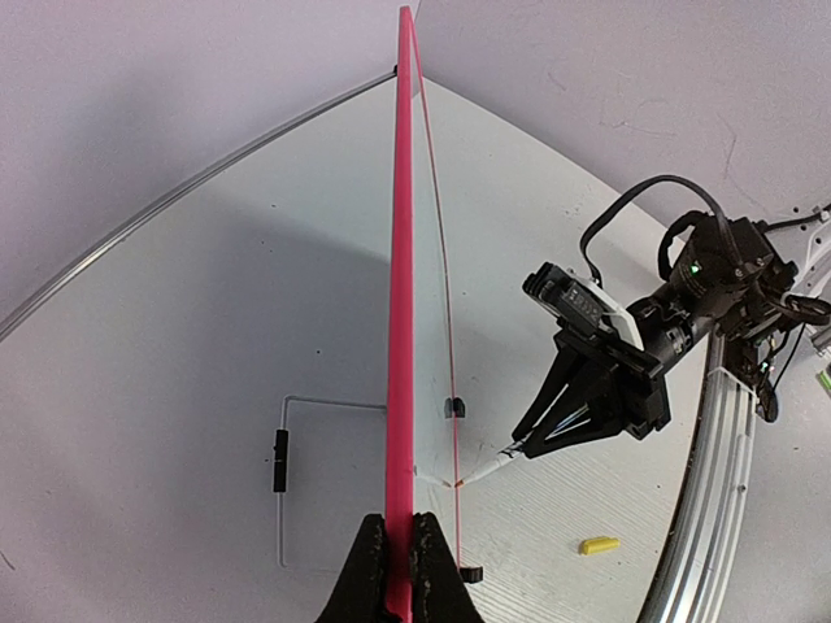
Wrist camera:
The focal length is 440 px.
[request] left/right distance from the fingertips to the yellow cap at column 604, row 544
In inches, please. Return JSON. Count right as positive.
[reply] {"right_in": 8}
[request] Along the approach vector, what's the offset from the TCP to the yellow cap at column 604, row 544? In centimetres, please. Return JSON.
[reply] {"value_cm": 16}
